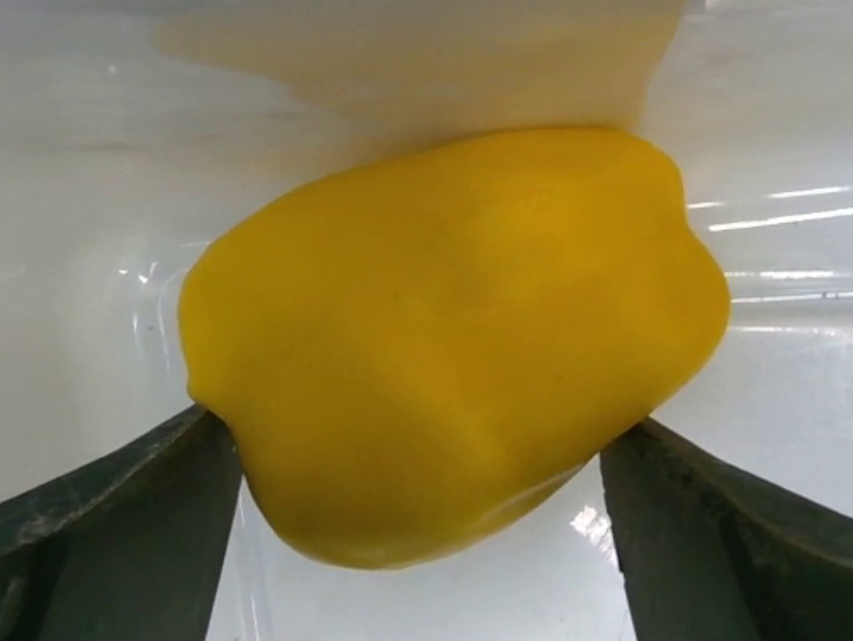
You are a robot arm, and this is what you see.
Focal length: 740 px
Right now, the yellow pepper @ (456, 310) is 34 millimetres from the gripper tips.
